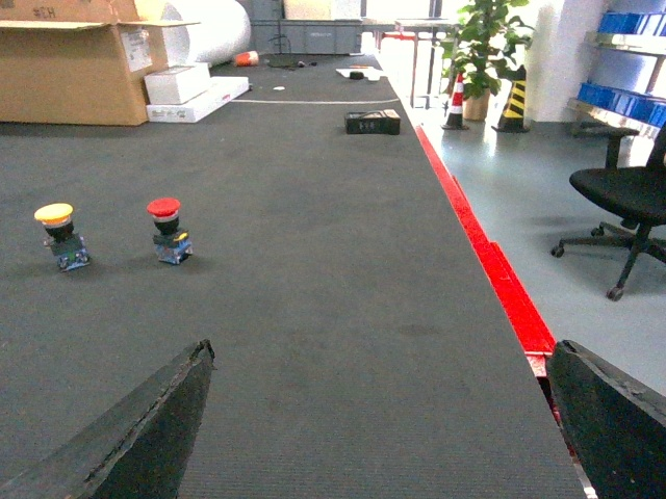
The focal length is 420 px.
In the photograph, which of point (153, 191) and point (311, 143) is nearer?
point (153, 191)

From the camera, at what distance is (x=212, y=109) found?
131.6 cm

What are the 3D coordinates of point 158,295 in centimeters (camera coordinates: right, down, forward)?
(-20.9, 4.3, 48.4)

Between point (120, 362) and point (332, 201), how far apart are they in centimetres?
44.0

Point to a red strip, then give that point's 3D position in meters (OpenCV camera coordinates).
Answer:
(489, 270), at (0.196, 0.015, 0.546)

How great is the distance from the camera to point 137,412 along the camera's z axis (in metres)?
0.074

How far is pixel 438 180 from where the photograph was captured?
82.5cm

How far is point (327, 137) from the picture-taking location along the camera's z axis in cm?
107.2

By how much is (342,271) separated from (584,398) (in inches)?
17.72

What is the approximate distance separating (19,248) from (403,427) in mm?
565

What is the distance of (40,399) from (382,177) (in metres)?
0.652

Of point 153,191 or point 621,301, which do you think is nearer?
point 153,191

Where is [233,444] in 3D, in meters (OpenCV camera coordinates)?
(-0.082, 0.144, 0.323)

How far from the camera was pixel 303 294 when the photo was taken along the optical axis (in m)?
0.488

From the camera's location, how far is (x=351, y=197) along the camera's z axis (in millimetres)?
749

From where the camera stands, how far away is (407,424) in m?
0.339

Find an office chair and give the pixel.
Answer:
(624, 199)

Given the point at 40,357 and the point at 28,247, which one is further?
the point at 28,247

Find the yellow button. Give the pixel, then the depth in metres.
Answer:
(58, 235), 0.503 metres

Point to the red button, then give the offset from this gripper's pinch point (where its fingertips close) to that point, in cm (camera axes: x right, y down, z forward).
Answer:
[168,230], offset (-22.2, -5.9, 41.9)

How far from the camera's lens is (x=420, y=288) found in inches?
19.90
